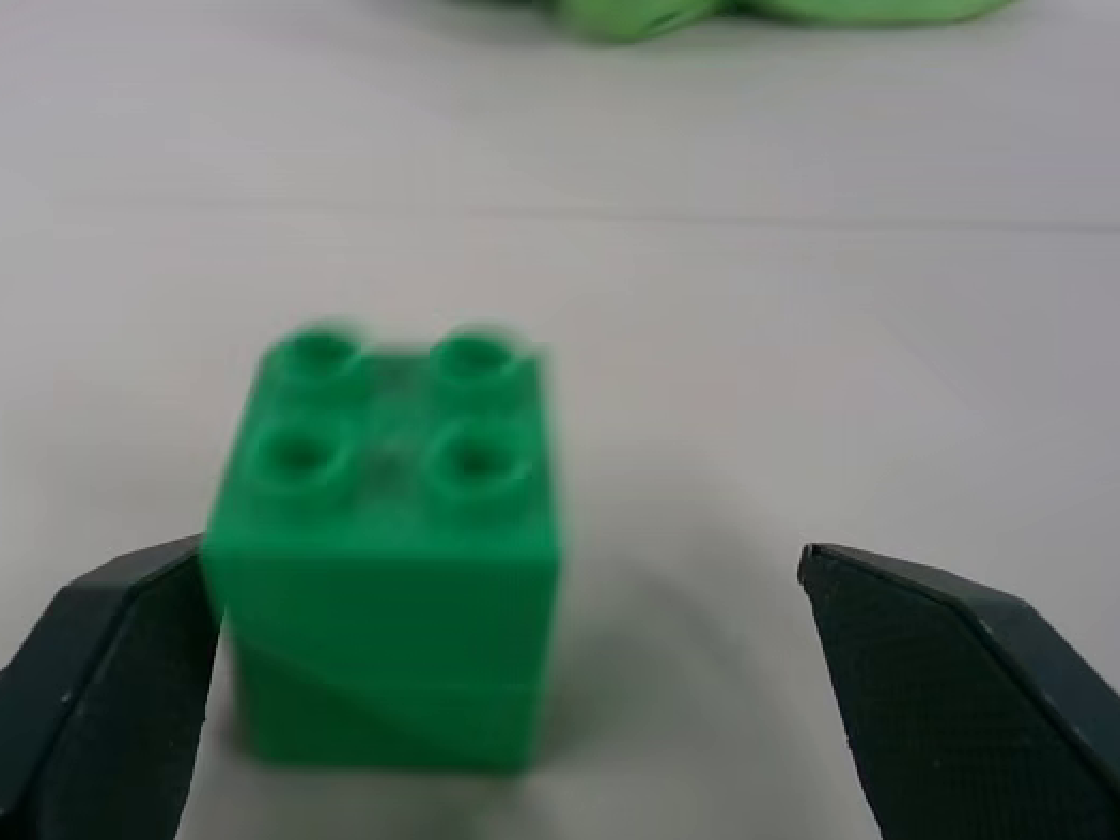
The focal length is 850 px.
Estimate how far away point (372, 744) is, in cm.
9.8
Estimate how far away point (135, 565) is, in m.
0.09
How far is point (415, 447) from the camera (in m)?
0.09
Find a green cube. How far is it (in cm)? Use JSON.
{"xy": [381, 546], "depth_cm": 7.8}
